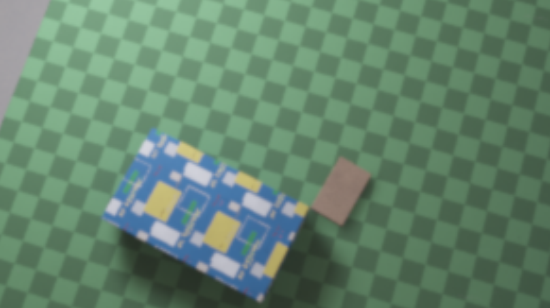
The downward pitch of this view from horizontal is 78°.
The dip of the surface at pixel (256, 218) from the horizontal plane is 0°.
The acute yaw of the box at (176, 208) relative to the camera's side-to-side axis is 27°.
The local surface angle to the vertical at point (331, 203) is 89°.
